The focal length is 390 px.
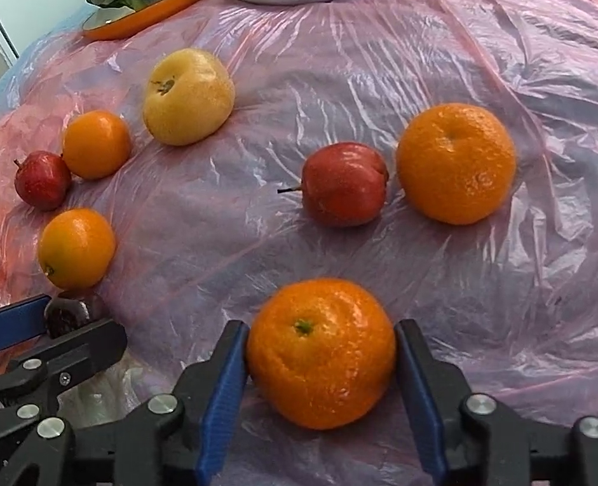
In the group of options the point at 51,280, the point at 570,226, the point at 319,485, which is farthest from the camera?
the point at 51,280

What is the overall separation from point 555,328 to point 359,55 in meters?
0.167

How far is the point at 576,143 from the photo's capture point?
0.427 feet

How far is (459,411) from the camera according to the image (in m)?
0.073

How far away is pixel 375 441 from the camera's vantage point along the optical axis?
0.329 feet

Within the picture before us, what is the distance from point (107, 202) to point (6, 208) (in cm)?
8.7

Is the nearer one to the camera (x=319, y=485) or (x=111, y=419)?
(x=319, y=485)

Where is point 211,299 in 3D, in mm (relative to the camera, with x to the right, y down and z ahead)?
(-32, 21, 139)

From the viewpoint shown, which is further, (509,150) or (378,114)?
(378,114)

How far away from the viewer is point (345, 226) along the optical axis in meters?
0.140

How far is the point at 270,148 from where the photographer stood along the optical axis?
0.571ft

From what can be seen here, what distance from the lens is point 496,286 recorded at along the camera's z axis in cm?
11.6

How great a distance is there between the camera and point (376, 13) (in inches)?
8.75

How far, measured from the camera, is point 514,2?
19.6cm

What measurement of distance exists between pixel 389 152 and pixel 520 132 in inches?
2.28

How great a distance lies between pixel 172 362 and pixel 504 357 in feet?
0.358

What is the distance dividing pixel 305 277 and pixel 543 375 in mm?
85

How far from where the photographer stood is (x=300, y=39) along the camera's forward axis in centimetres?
22.2

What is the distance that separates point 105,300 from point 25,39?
98.2cm

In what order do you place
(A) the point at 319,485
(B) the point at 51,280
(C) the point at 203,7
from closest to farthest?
(A) the point at 319,485 → (B) the point at 51,280 → (C) the point at 203,7

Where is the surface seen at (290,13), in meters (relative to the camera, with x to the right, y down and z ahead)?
(-0.008, -0.169, 0.253)

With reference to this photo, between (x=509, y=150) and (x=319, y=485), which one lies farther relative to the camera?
(x=509, y=150)

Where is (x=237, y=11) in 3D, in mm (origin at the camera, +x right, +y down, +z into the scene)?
(-51, -183, 270)
